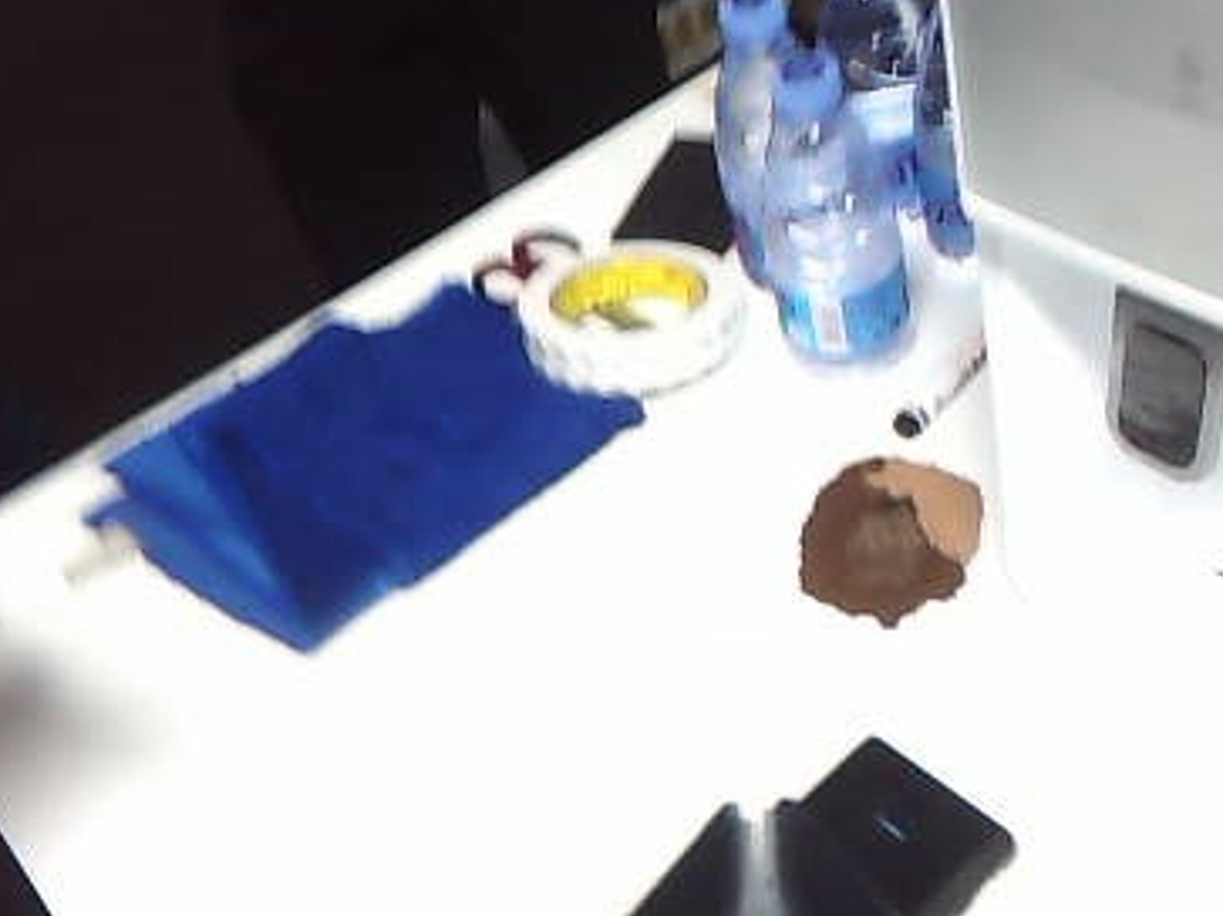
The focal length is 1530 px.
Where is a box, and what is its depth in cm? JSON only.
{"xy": [897, 833], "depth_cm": 54.3}
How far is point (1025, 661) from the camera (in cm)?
61.4
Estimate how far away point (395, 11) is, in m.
1.203
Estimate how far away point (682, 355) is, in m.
0.758
